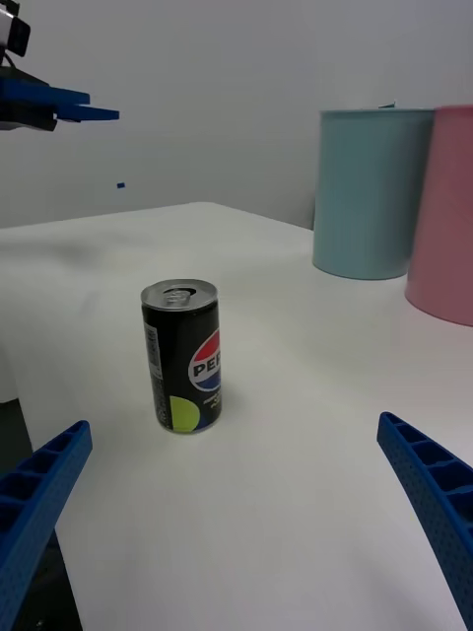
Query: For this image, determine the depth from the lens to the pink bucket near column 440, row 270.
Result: 17.0 inches
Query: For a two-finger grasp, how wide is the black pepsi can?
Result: 2.0 inches
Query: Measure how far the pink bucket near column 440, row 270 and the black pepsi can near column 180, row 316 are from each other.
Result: 13.0 inches
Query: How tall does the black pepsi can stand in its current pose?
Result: 4.0 inches
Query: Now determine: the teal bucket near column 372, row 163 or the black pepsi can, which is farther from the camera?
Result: the teal bucket
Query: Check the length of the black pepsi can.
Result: 4.4 inches
